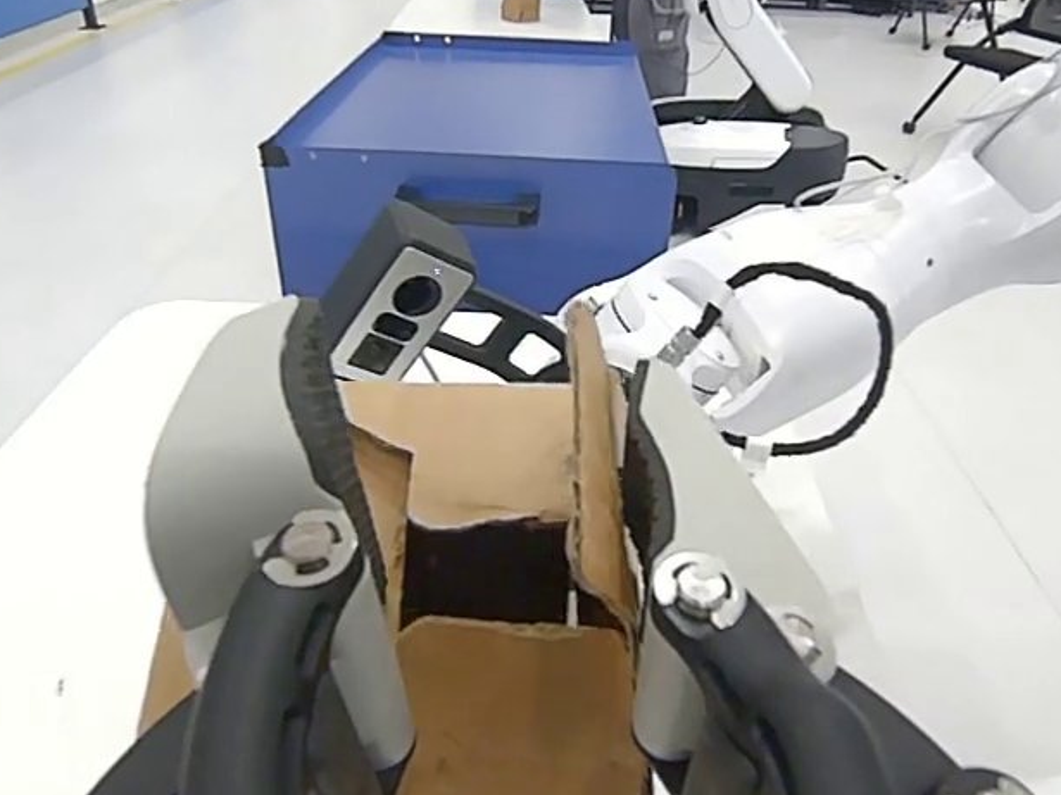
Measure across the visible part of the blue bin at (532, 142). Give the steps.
Physical size ≈ 40.3 cm
Opposite edges: (262, 165), (674, 181)
Apparent size = √((674 - 262)² + (181 - 165)²) = 412 px
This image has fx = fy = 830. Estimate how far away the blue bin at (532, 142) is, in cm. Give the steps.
Distance from the camera = focal length · physical size / apparent size = 830 · 40.3 / 412 = 81.2 cm
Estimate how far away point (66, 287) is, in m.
2.22
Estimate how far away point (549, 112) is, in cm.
97.7
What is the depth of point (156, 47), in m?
4.61
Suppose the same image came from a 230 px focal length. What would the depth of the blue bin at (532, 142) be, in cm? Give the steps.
Distance from the camera = focal length · physical size / apparent size = 230 · 40.3 / 412 = 22.5 cm
